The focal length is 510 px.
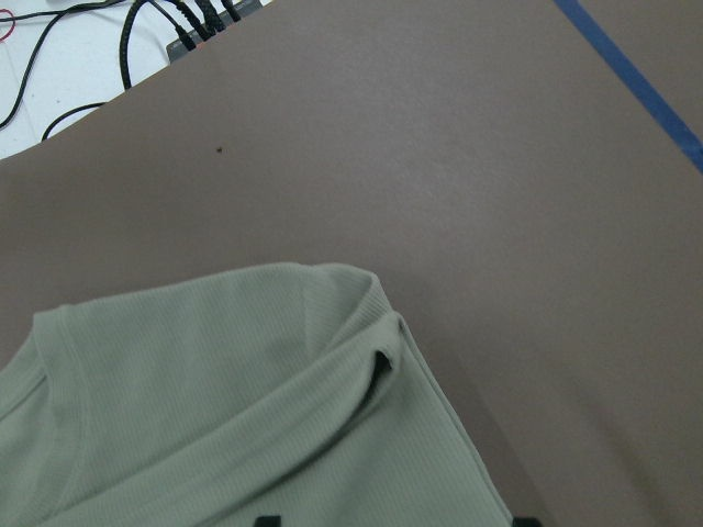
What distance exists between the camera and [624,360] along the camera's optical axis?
0.232 meters

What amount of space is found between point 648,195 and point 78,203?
0.326 metres

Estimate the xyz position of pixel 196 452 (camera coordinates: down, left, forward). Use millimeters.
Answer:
(97, 80, 258)

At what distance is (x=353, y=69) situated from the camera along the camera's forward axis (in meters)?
0.305

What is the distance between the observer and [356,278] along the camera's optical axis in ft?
0.862

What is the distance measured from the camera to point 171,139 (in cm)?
31.8

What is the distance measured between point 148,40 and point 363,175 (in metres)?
0.321

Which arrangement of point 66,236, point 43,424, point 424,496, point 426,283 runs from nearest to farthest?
point 424,496
point 426,283
point 43,424
point 66,236

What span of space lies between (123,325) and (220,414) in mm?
80

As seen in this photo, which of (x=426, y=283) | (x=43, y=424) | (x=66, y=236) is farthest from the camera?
(x=66, y=236)

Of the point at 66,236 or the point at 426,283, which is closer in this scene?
the point at 426,283

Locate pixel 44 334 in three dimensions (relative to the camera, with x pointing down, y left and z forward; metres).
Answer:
(0.042, 0.180, 0.296)

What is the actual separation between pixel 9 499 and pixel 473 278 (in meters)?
0.277

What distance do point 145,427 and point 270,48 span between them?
23.6 cm

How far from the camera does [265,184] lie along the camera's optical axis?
29.5cm

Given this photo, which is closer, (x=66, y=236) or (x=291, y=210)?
(x=291, y=210)

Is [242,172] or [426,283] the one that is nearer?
[426,283]

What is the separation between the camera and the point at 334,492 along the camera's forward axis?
242mm

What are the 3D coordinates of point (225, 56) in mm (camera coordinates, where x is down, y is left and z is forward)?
(-132, 82, 327)

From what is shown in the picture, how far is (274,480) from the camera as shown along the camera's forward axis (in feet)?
0.812

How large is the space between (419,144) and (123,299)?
0.624 feet

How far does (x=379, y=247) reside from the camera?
271mm

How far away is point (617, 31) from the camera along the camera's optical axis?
0.276m
